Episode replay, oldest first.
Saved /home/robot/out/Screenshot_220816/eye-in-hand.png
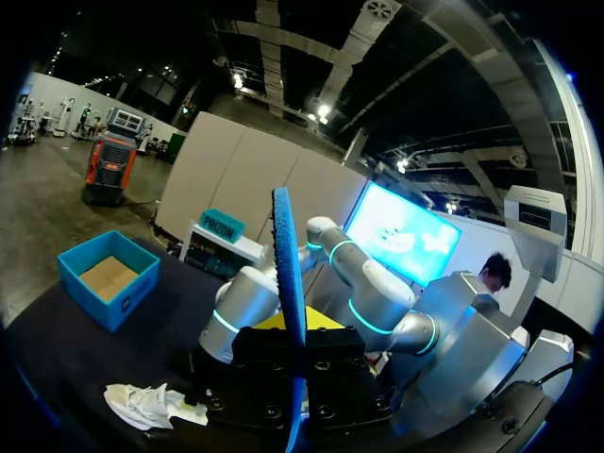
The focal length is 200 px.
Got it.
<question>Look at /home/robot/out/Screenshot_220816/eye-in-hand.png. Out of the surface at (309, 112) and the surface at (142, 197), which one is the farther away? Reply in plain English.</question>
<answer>Comparing the surface at (142, 197) and the surface at (309, 112), the more distant object is the surface at (309, 112).</answer>
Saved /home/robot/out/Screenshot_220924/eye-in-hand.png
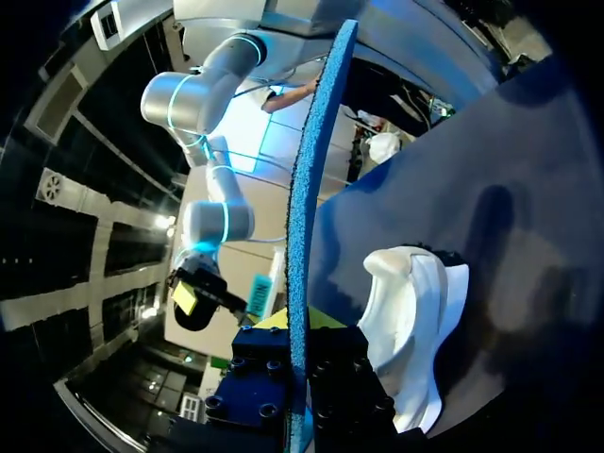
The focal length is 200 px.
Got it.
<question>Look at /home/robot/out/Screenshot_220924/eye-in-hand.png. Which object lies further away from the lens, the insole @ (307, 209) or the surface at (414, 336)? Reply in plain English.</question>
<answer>Given the insole @ (307, 209) and the surface at (414, 336), the farther one from the lens is the surface at (414, 336).</answer>
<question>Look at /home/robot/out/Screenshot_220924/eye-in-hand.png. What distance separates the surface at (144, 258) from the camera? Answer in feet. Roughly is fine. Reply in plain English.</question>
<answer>As far as I can tell, the surface at (144, 258) is 16 feet from the camera.</answer>
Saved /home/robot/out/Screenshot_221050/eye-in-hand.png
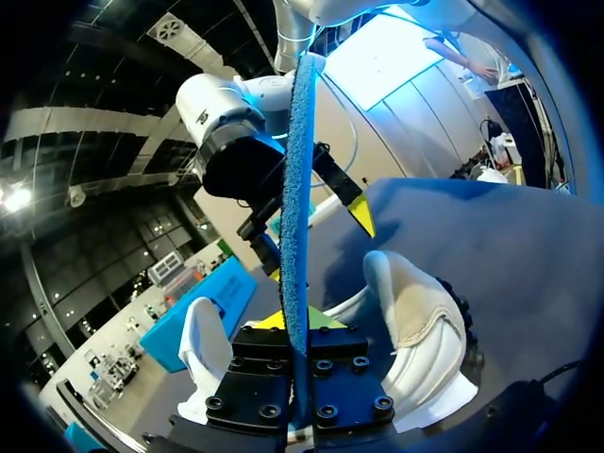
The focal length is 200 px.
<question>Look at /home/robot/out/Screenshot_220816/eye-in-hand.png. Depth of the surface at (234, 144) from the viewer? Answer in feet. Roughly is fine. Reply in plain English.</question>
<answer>From where the picture was taken, the surface at (234, 144) is about 7 feet away.</answer>
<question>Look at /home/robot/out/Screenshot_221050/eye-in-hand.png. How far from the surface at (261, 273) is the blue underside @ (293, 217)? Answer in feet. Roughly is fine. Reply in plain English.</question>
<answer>The direct distance between the blue underside @ (293, 217) and the surface at (261, 273) works out to 3 feet.</answer>
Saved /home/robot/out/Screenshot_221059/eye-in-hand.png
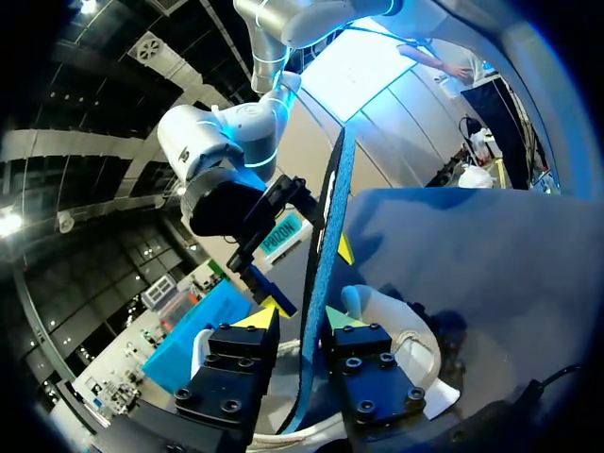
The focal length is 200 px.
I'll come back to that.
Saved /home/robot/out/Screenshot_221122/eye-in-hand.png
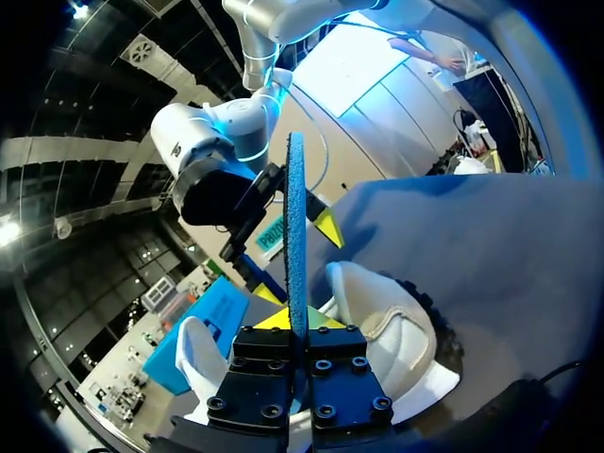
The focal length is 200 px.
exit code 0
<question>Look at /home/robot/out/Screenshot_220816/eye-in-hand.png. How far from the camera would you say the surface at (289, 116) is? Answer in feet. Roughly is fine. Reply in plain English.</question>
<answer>The surface at (289, 116) appears at a camera distance of 21 feet.</answer>
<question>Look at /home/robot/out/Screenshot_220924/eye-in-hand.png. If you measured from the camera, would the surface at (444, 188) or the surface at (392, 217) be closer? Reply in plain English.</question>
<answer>Between the surface at (444, 188) and the surface at (392, 217), the lens is nearest to the surface at (444, 188).</answer>
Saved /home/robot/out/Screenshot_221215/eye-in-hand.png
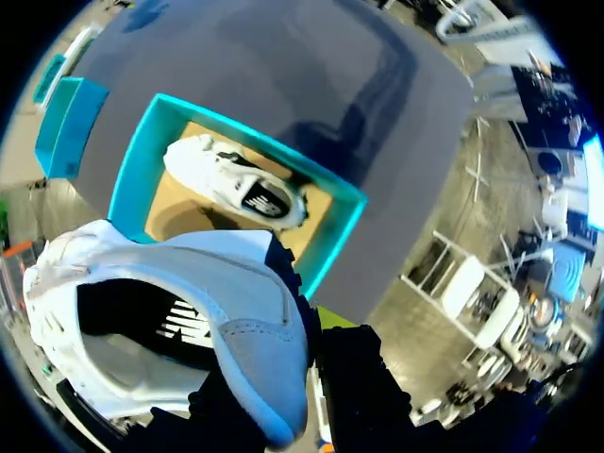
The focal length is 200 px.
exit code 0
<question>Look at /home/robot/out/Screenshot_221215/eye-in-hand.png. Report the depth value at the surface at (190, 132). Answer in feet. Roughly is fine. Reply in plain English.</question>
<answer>The camera is separated from the surface at (190, 132) by 1 foot.</answer>
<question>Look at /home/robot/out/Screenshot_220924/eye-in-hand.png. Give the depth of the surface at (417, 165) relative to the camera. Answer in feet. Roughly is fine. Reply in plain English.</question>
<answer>The depth at the surface at (417, 165) is 1 foot.</answer>
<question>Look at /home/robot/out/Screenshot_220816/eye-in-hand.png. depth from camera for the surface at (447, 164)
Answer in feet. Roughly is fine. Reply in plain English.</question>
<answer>The distance from the camera to the surface at (447, 164) is 14 feet.</answer>
